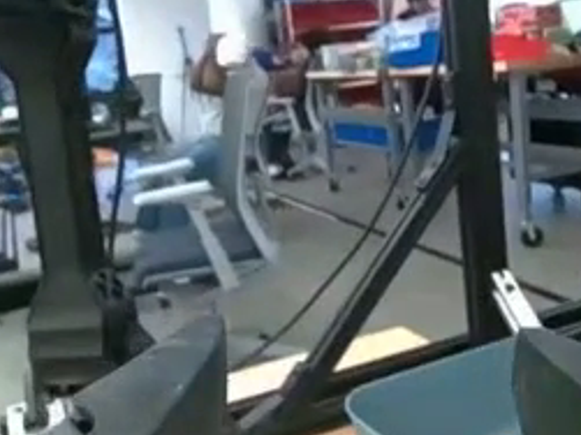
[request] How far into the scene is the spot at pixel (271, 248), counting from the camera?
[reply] Somewhere near 2516 mm.
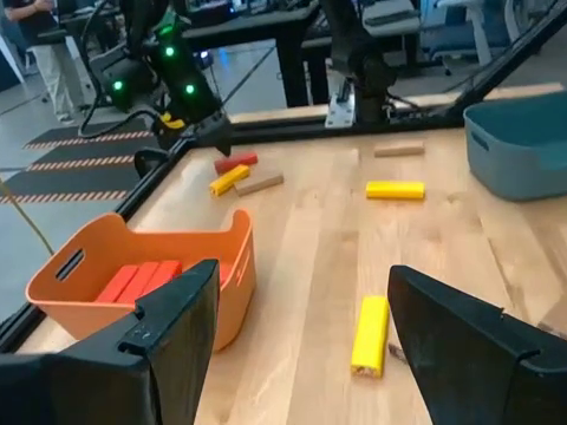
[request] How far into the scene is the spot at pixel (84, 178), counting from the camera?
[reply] Somewhere near 2850 mm.
